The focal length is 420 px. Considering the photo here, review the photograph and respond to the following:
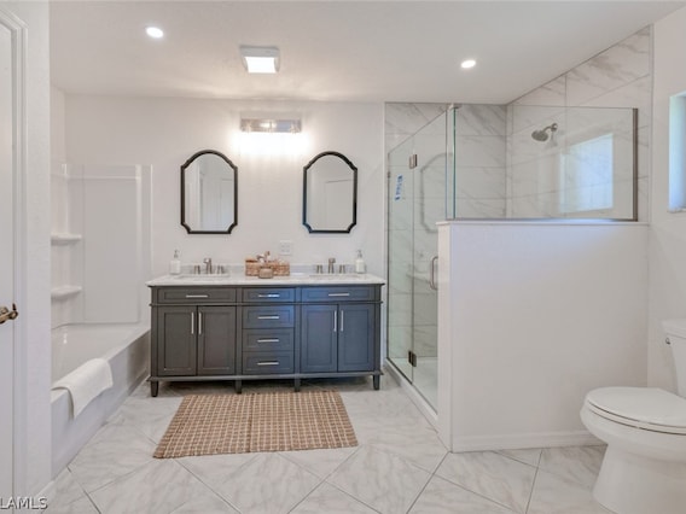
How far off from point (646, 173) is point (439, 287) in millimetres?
1319

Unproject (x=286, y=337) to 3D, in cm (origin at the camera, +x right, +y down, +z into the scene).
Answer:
(-40, 57, 301)

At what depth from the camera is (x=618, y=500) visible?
67.3 inches

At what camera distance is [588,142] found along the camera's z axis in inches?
105

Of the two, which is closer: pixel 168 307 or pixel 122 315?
pixel 168 307

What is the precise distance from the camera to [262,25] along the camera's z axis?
2306mm

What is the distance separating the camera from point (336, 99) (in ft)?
11.4

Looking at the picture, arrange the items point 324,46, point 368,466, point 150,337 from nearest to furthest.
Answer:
point 368,466
point 324,46
point 150,337

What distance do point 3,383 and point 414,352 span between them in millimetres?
2404

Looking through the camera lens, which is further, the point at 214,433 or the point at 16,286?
the point at 214,433

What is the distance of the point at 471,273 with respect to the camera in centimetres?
217

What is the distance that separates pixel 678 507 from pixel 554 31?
2.40 metres

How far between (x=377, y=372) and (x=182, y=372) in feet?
4.51

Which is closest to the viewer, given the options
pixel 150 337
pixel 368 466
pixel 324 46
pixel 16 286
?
pixel 16 286

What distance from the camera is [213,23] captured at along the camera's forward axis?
2288 millimetres

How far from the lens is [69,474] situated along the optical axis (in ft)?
6.36

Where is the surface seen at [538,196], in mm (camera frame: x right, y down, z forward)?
(1480, -463, 3164)

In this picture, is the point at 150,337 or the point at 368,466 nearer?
the point at 368,466

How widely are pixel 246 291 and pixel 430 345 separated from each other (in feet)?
4.34

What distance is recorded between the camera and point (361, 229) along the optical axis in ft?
11.9

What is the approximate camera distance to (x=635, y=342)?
230cm

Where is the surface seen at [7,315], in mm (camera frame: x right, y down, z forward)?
(-1183, 207, 1497)

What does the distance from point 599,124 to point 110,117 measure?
3574mm
